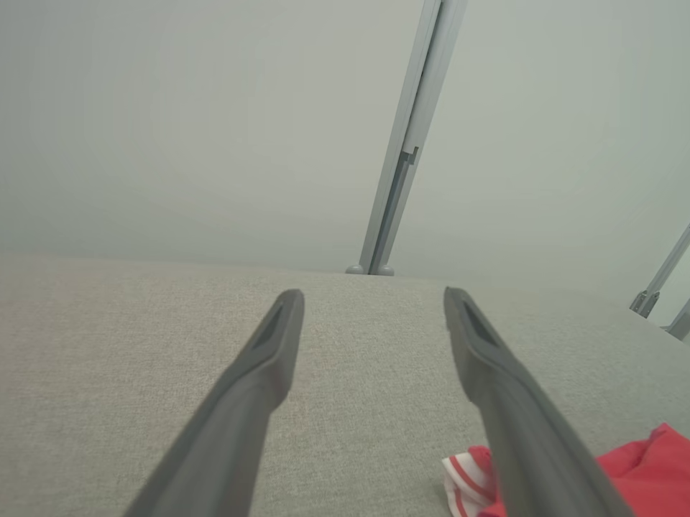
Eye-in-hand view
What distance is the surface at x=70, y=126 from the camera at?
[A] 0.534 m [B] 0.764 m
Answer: [A] 0.534 m
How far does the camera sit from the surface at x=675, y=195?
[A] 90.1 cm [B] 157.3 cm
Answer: [A] 90.1 cm
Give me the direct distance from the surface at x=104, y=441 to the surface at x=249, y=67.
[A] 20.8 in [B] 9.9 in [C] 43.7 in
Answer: [A] 20.8 in
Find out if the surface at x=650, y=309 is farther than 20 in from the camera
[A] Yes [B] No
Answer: [A] Yes
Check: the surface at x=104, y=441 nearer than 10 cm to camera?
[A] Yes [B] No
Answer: [B] No
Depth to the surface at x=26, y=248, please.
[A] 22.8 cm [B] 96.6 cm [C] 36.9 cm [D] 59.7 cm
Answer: [D] 59.7 cm
